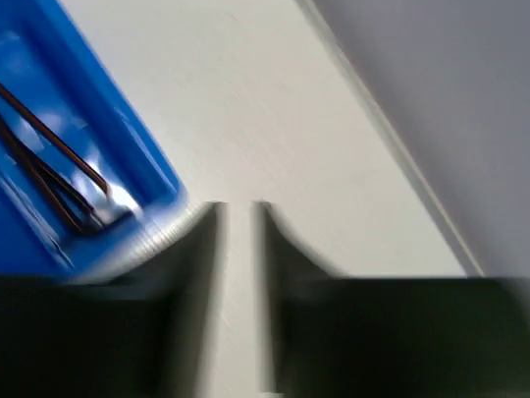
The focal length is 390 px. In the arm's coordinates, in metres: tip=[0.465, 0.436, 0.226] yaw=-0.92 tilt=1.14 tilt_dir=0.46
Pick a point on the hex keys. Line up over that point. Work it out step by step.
Hex keys: pixel (30, 159)
Going straight down, the gripper lands at: (157, 231)
Error right in the image ~ -0.099 m
Error up in the image ~ 0.049 m
Image right, in the arm's axes = (cos(yaw), sin(yaw)) = (cos(-0.92), sin(-0.92)) = (0.606, -0.796)
Image up, in the arm's axes = (-sin(yaw), cos(yaw)) = (0.796, 0.606)
Move = error right * image right + error up * image up = -0.099 * (0.606, -0.796) + 0.049 * (0.796, 0.606) = (-0.021, 0.108) m
Target = tip + move = (0.465, 0.436) + (-0.021, 0.108) = (0.444, 0.544) m
Distance to move = sqrt((-0.021)**2 + 0.108**2) = 0.110 m
Lined up already (within 0.02 m)? 0.110 >= 0.02, so no
